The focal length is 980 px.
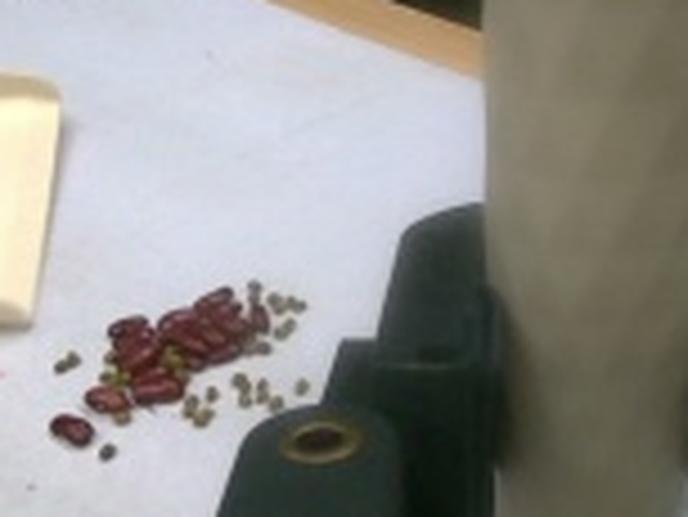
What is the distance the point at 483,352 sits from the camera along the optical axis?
77 millimetres

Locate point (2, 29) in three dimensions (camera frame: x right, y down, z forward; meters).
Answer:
(-0.202, -0.139, 0.633)

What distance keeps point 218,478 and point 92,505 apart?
0.04m

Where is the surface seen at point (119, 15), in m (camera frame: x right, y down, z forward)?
(-0.138, -0.154, 0.652)

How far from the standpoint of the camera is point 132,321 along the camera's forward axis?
38.7 cm

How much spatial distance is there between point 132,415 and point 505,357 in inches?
10.88

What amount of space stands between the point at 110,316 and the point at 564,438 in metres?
0.32

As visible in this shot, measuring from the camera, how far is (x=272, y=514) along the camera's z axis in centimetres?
6.4

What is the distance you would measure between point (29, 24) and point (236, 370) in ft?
1.20

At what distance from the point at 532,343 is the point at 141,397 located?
283 mm

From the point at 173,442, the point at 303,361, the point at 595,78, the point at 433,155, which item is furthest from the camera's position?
the point at 433,155

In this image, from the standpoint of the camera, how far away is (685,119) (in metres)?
0.07

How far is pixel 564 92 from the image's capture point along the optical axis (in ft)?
0.23

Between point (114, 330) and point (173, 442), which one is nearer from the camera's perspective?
point (173, 442)

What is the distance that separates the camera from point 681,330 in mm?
81

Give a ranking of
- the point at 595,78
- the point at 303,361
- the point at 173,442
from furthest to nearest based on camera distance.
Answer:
the point at 303,361, the point at 173,442, the point at 595,78

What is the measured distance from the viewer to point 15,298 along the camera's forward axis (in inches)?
15.52

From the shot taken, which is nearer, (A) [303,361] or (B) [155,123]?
(A) [303,361]

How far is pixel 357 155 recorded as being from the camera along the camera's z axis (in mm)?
495

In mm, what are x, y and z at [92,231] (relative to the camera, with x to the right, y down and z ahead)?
(-105, -12, 445)

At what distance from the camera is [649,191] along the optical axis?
72mm

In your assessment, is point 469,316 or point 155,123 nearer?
point 469,316
